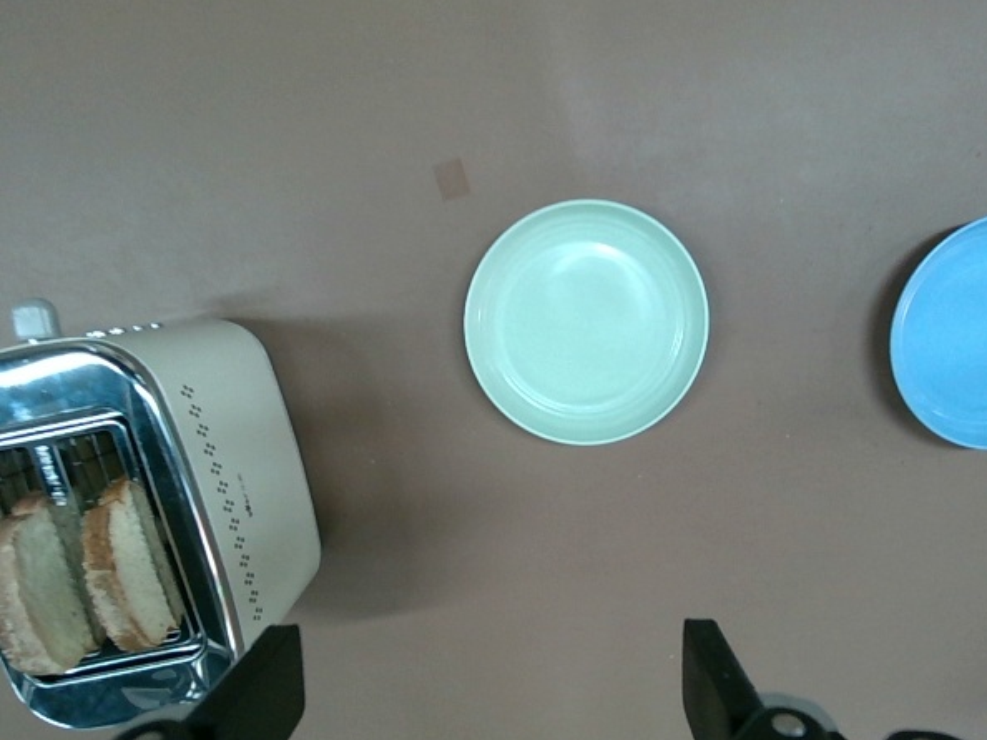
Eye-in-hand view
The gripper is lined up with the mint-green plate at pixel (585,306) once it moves 5.0 centimeters right and 10.1 centimeters up.
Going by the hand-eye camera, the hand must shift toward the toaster up.
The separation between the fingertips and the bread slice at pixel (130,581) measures 30.1 centimeters.
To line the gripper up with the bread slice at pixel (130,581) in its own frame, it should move 22.1 centimeters left and 6.2 centimeters down.
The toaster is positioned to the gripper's left.
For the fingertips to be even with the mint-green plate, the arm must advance 38.6 centimeters.
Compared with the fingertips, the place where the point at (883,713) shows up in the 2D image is lower.
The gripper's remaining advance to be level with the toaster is 22.8 centimeters.
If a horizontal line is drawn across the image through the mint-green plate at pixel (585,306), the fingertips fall below it.
